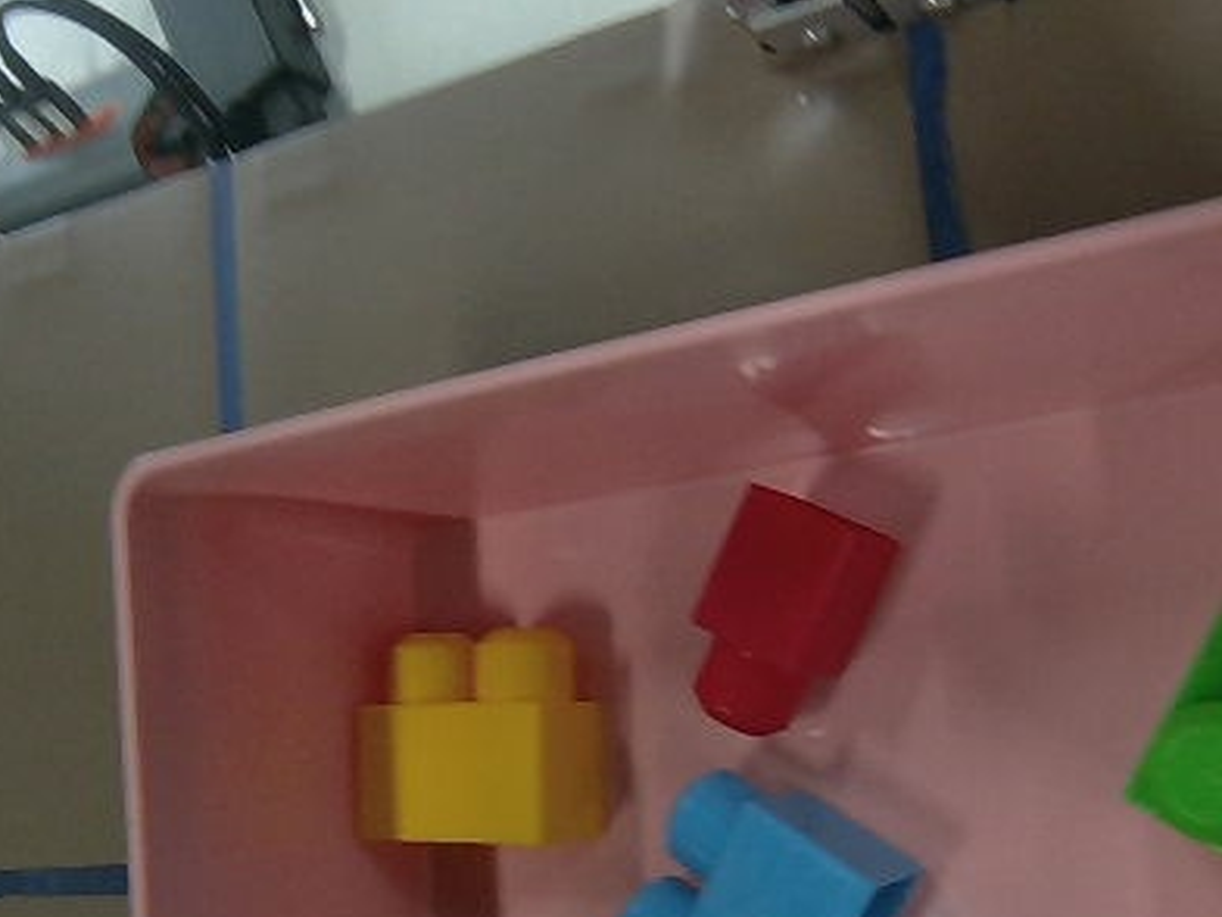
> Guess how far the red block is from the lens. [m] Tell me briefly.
Approximately 0.351 metres.
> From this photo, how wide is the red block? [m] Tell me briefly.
I'd say 0.041 metres.
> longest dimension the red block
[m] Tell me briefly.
I'd say 0.059 metres.
